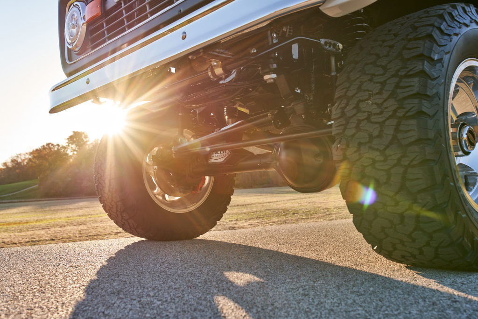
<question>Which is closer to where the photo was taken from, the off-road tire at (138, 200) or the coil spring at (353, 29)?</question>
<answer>the coil spring</answer>
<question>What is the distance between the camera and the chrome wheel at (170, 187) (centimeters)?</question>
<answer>249.3 cm</answer>
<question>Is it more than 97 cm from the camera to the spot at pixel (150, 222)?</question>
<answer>yes</answer>
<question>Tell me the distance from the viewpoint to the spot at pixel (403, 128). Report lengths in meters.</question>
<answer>1.451 m</answer>
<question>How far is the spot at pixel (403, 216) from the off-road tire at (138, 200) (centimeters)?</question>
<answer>136.9 cm</answer>
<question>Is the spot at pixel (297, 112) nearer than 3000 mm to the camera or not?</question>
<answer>yes</answer>
